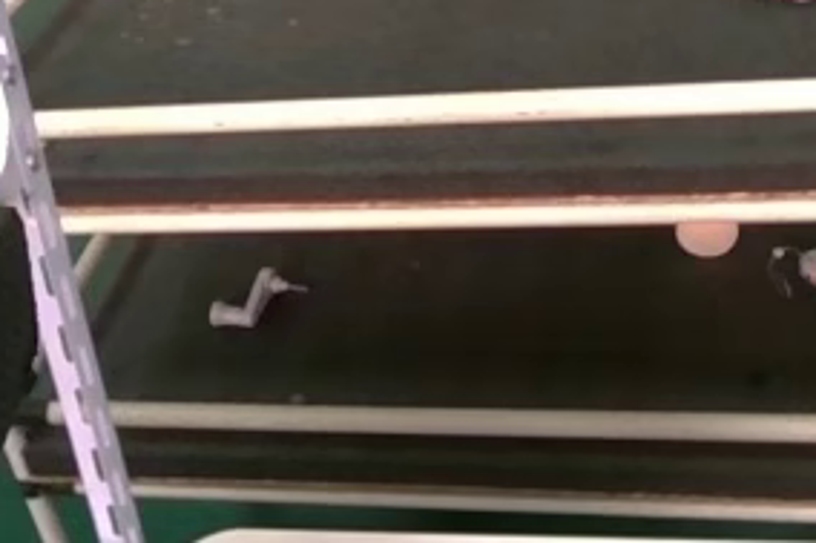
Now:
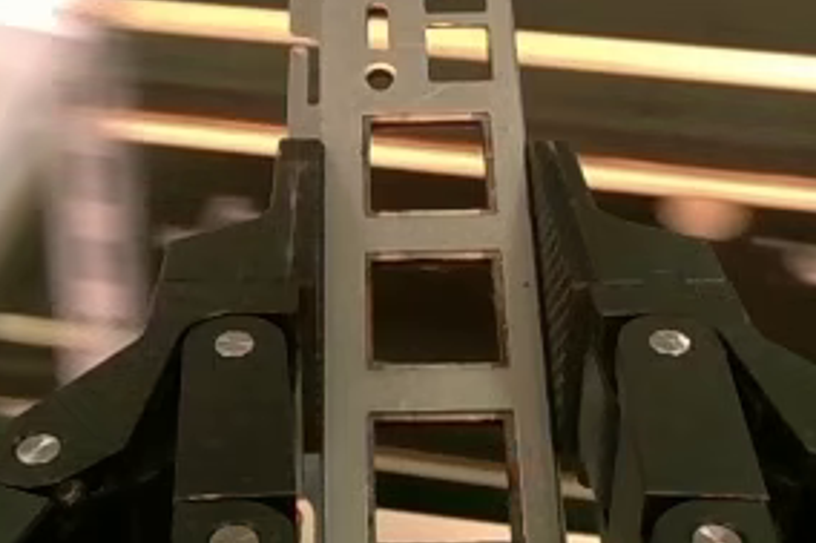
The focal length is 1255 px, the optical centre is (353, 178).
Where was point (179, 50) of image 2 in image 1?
[178, 147]
